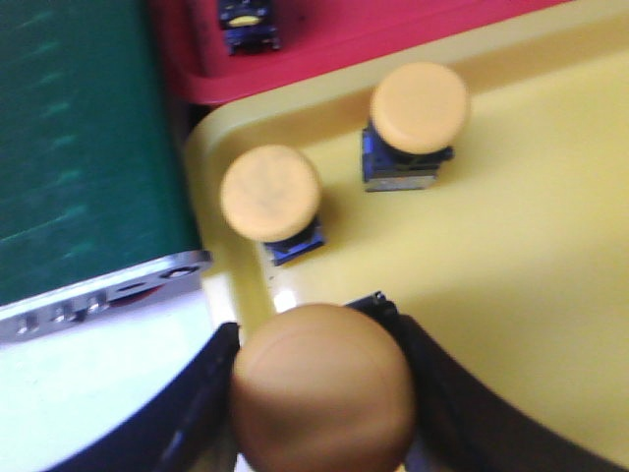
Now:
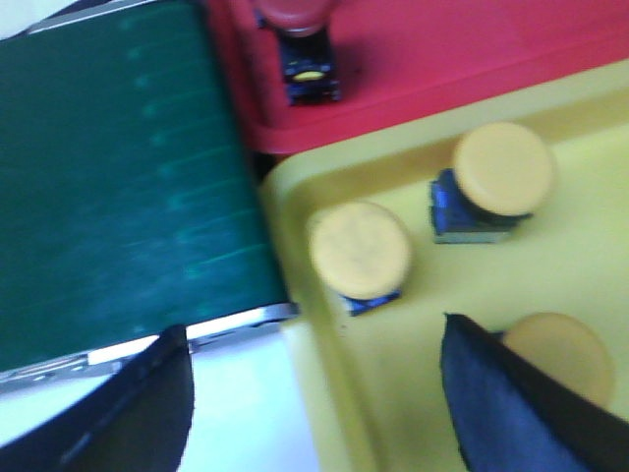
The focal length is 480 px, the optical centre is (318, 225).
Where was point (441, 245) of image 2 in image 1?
[371, 193]
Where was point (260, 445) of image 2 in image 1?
hidden
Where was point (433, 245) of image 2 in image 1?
[363, 193]
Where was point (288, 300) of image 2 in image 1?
[200, 248]
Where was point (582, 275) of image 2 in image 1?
[506, 217]
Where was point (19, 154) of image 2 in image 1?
out of view
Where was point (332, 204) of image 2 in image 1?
hidden
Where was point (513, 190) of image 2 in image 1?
[418, 128]
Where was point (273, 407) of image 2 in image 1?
hidden
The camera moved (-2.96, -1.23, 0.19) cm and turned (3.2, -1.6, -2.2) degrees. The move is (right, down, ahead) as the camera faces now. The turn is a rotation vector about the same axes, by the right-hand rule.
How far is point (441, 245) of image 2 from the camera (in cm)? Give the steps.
Match in image 1: (371, 193)
Lens distortion: small
Corrected for the turn = (371, 193) rotated by (-3.2, 1.6, 2.2) degrees = (385, 222)
Parallax in x = 385 - 441 = -56 px
Pixels from centre = 385 - 318 = 67 px
Depth = (focal length * move right - pixels from centre * move ahead) / parallax = (480 * (-2.96) - 67 * 0.19) / (-56) = (-1420.8 - 12.73) / (-56) = -1433.53 / (-56) = 25.6 cm
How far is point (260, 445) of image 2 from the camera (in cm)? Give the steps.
Match in image 1: hidden, so can't triangulate
Depth ~ 24.0 cm
